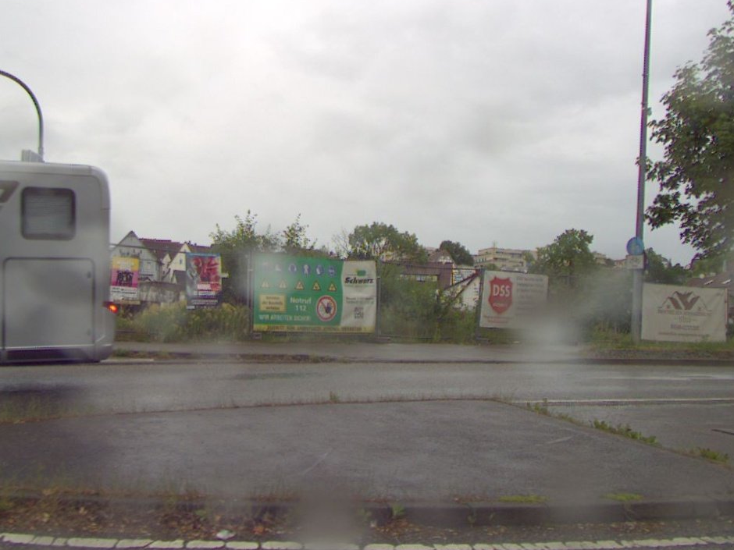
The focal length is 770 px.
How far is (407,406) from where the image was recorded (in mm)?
7562

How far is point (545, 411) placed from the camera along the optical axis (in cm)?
790

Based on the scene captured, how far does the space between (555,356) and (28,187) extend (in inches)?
422

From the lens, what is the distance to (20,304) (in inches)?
323

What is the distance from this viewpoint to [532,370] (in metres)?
12.8

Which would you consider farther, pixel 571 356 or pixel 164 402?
pixel 571 356

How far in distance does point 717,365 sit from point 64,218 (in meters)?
12.3

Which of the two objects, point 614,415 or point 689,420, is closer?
point 614,415

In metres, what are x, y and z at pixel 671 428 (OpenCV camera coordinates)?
(2.70, 1.34, 7.48)

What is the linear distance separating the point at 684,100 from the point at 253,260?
11.2m

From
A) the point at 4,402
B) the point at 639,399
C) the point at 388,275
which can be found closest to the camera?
the point at 4,402

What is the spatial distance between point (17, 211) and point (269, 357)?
209 inches

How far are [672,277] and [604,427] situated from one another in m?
21.0

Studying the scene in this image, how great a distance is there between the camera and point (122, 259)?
880 centimetres

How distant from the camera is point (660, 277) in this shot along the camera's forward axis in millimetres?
26456

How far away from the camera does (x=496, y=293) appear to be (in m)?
22.0

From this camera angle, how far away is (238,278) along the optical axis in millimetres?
18954

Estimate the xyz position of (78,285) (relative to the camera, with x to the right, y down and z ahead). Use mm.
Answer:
(-3362, 122, 8549)

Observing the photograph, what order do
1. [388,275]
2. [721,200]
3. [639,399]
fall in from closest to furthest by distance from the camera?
[639,399] → [721,200] → [388,275]

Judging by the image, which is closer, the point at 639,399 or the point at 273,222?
the point at 639,399

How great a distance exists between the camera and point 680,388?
1134 cm

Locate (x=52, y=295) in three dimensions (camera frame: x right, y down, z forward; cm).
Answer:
(-362, 22, 841)

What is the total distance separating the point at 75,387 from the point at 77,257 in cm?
145
